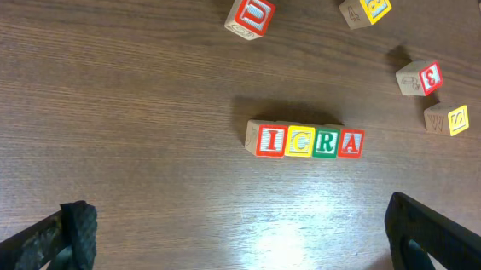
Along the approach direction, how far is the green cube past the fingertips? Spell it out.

Seventeen centimetres

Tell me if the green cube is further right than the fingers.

Yes

